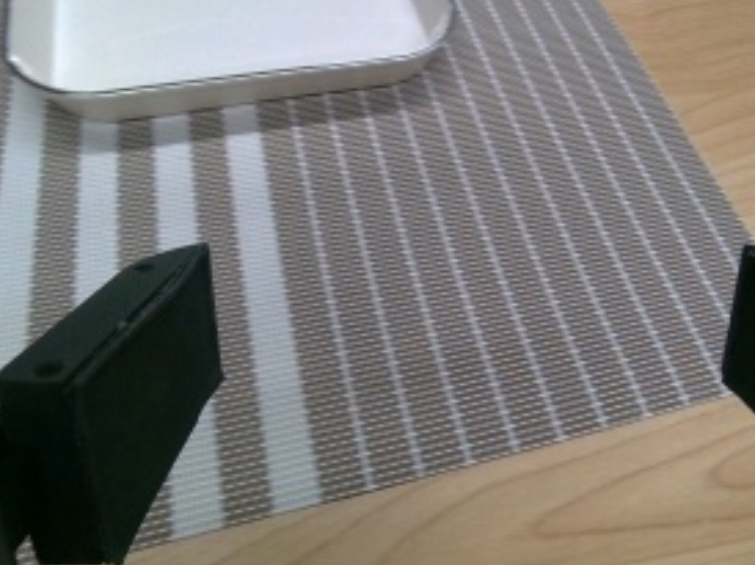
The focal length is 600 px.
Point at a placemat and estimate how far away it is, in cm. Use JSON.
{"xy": [469, 227], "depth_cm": 18.9}
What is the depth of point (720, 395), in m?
0.166
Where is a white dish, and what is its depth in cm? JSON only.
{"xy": [188, 9], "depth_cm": 22.9}
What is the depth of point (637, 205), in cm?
20.0
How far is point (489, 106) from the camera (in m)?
0.217
